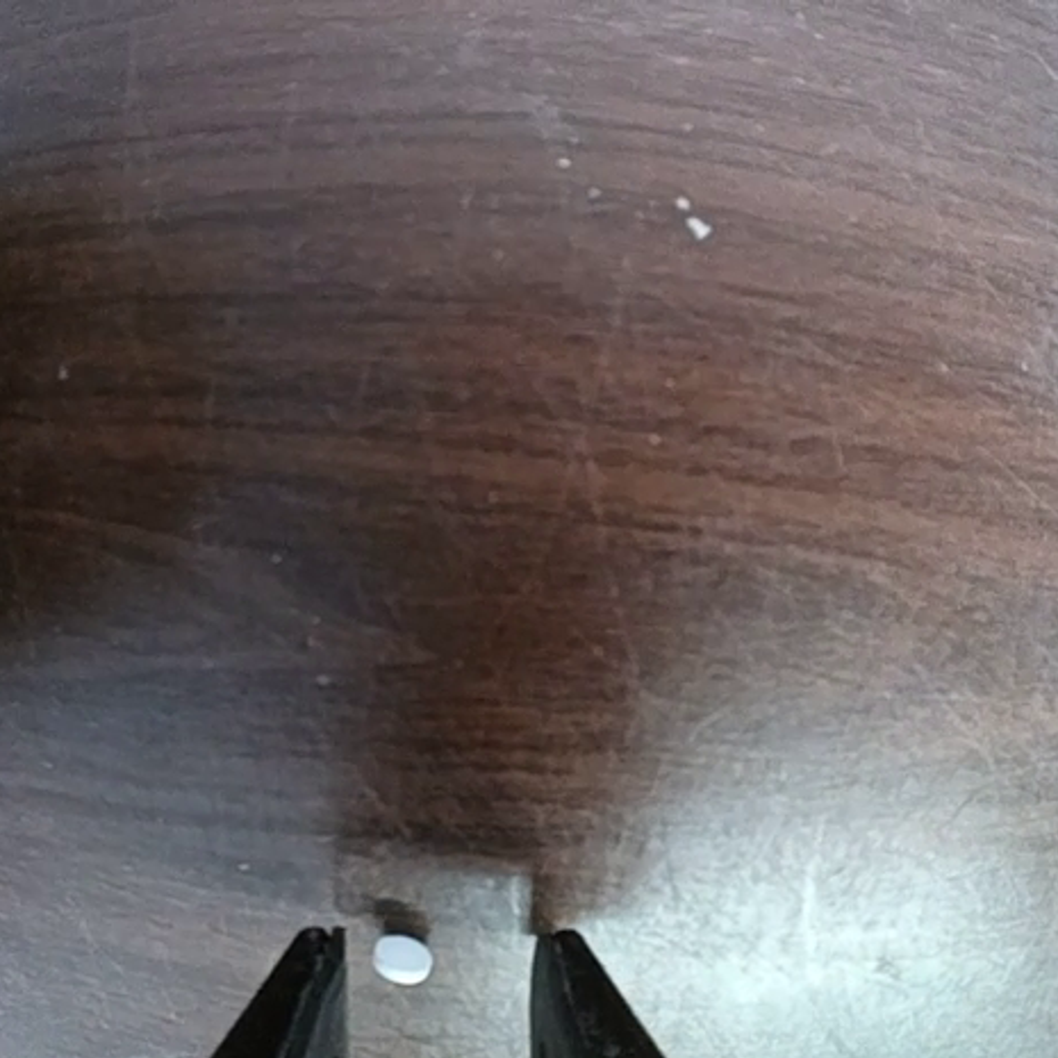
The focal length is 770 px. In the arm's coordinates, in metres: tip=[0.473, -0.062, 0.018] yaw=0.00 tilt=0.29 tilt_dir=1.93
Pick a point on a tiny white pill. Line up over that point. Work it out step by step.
Tiny white pill: at (399, 956)
Where the gripper would land: (447, 931)
Offset right in the picture ≈ -0.006 m
Offset up in the picture ≈ -0.003 m
Picture right, in the arm's axes = (cos(yaw), sin(yaw)) = (cos(0.00), sin(0.00)) = (1.000, 0.000)
Picture up, in the arm's axes = (-sin(yaw), cos(yaw)) = (0.000, 1.000)
Move = offset right * picture right + offset up * picture up = -0.006 * (1.000, 0.000) + (-0.003) * (0.000, 1.000) = (-0.006, -0.003) m
Target = tip + move = (0.473, -0.062) + (-0.006, -0.003) = (0.467, -0.065) m
Distance to move = sqrt((-0.006)^2 + (-0.003)^2) = 0.007 m
Lined up before the move (within 0.02 m)? 0.007 < 0.02, so yes
